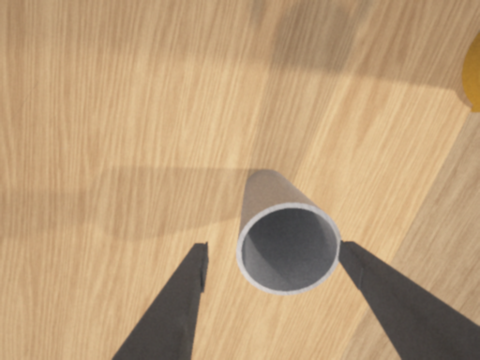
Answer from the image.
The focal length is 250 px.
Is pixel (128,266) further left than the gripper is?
Yes
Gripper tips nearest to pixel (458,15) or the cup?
The cup
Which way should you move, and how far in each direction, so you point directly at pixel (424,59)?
150 mm right, 119 mm up
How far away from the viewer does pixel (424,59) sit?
About 226 mm
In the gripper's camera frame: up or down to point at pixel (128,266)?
Down
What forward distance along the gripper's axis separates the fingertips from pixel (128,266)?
About 120 mm
